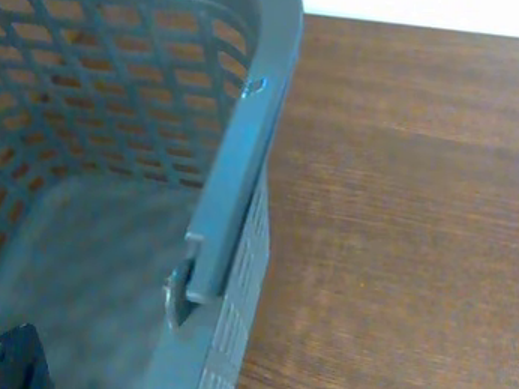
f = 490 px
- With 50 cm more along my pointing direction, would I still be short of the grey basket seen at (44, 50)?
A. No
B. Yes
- A. No
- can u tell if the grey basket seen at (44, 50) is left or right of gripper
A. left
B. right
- A. left
